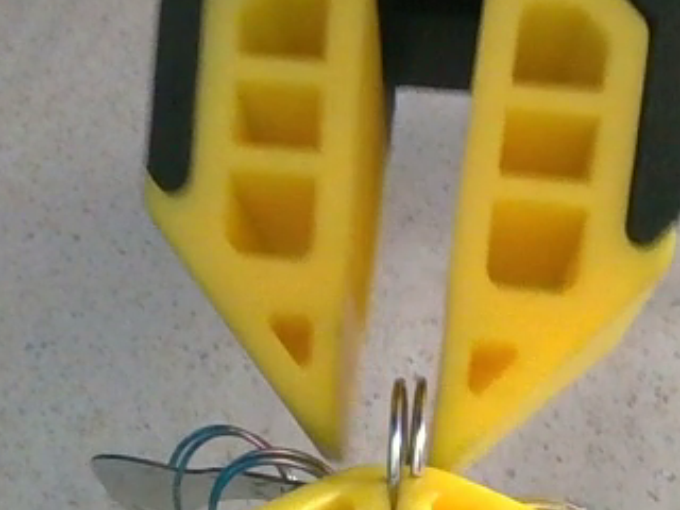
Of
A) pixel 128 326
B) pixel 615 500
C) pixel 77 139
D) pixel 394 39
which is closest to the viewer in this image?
pixel 394 39

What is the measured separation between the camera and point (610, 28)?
94 millimetres

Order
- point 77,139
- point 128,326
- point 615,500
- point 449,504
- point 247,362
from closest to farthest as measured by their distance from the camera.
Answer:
point 449,504, point 615,500, point 247,362, point 128,326, point 77,139

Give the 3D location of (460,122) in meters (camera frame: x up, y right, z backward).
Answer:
(0.079, 0.072, -0.485)

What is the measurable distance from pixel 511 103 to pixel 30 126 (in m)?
0.529

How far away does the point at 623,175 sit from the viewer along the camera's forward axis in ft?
0.306

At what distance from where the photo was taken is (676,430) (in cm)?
36.6

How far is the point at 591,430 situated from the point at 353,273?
302mm

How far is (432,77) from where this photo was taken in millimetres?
153

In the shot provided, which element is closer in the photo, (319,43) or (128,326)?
(319,43)

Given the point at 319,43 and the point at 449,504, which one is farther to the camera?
the point at 319,43

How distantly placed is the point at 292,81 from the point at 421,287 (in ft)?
1.113

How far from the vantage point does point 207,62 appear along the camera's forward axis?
0.101m

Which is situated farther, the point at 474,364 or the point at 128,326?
the point at 128,326

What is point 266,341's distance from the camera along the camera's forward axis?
99 mm

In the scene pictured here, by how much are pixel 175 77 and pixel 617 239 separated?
56 millimetres

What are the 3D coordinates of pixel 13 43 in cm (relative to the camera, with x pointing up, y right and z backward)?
(15.8, -24.3, -61.9)

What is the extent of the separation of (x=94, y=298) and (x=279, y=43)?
396 mm

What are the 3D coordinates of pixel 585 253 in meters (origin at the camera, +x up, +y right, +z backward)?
(0.000, 0.028, -0.094)

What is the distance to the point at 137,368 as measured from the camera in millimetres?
448

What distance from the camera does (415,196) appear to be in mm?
464

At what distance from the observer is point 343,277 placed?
9.8 cm

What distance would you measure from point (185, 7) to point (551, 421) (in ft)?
1.052
